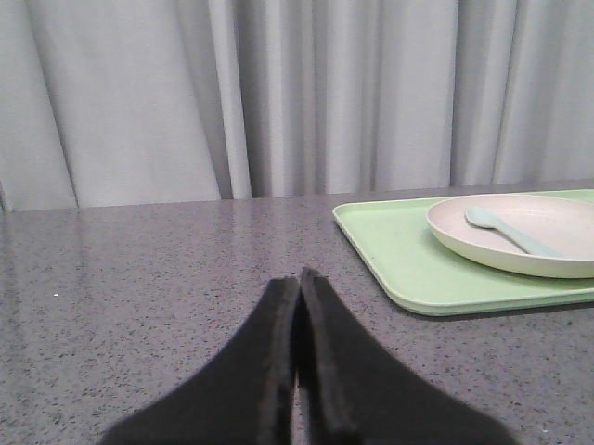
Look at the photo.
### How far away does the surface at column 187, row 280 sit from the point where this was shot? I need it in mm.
Around 398 mm.

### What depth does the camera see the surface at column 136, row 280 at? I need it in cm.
That's 40.1 cm.

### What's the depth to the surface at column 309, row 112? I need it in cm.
65.5 cm from the camera.

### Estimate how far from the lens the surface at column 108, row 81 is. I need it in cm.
The surface at column 108, row 81 sits about 58.7 cm away.

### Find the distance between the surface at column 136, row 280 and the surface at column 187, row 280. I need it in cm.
That's roughly 4.5 cm.

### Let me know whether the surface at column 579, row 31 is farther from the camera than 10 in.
yes

